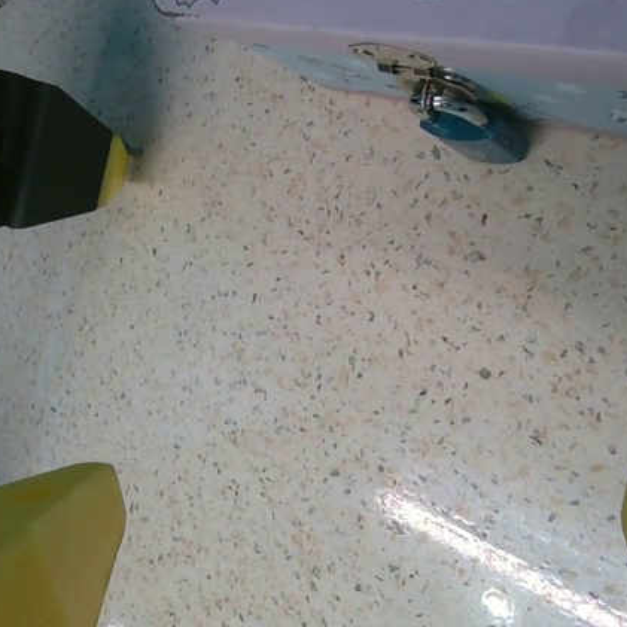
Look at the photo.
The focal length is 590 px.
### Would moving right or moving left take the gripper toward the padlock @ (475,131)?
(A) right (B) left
A

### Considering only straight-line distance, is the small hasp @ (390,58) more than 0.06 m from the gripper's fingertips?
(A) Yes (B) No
A

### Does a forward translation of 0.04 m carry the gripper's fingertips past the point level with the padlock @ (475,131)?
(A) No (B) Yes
A

